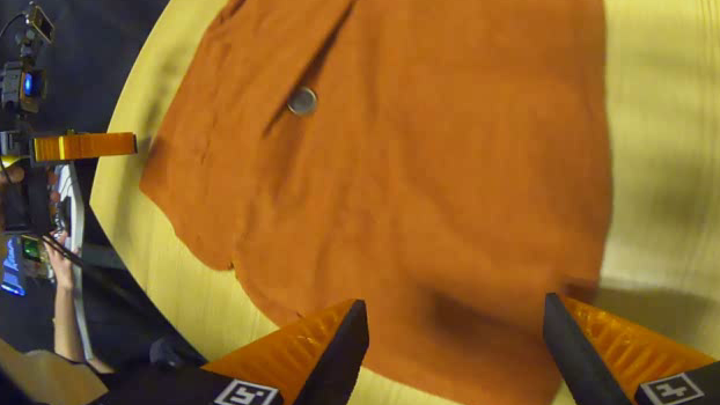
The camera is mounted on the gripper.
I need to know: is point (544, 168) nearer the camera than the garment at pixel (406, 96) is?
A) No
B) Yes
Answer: B)
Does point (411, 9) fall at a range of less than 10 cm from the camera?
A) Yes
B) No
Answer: B)
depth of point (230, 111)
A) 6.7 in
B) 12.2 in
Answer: B)
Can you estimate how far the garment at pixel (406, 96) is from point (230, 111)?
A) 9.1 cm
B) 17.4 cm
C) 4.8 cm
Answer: B)
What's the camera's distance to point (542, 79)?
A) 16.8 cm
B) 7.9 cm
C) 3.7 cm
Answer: A)
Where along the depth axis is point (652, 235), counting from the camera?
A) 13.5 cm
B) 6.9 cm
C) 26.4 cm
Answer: A)
